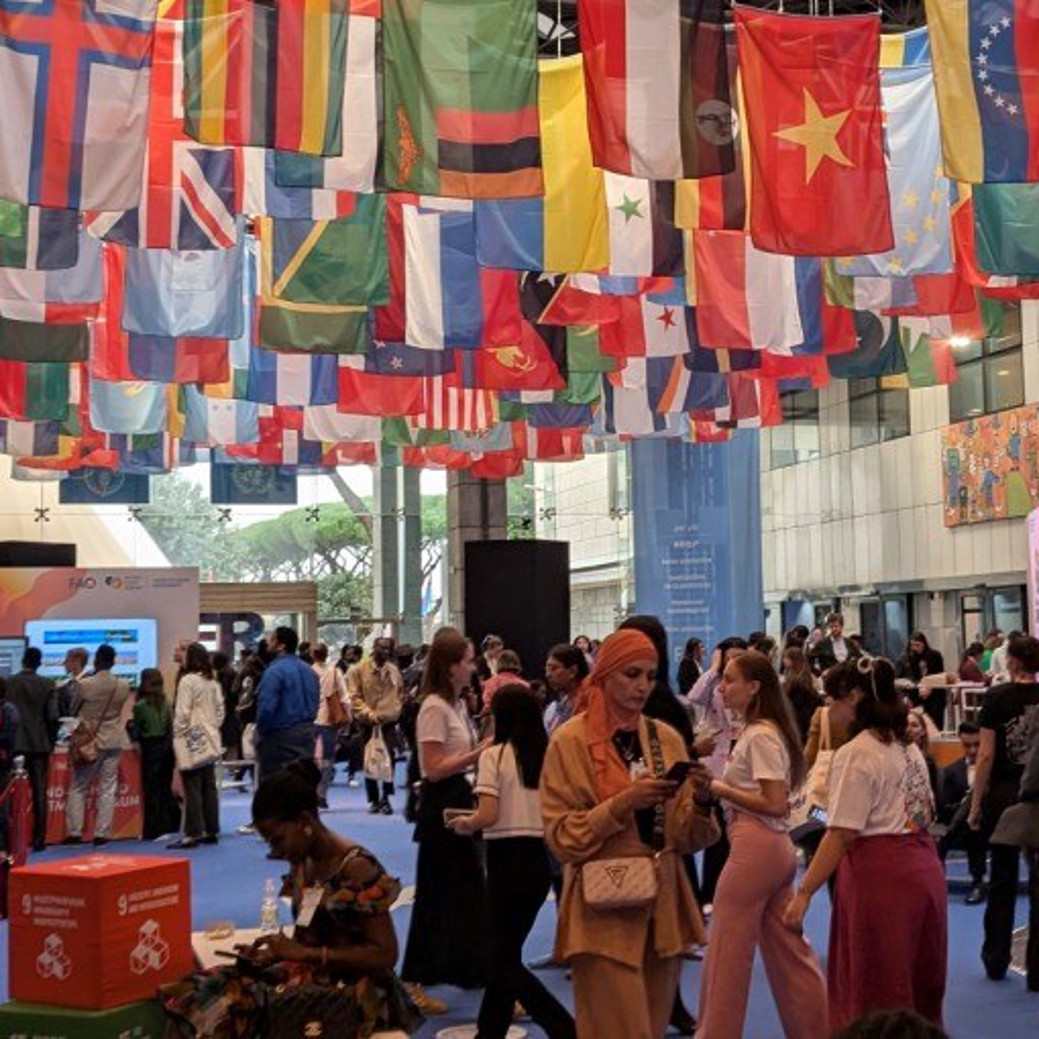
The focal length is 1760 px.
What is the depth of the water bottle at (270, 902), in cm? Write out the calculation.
Edge pixels: (269, 878), (268, 933)
Real size: about 16.4 cm
Size in pixels = sqrt((269 - 268)^2 + (933 - 878)^2) = 55 px
Depth = focal length * real size / size in pixels = 1760 * 16.4 / 55 = 524.8 cm
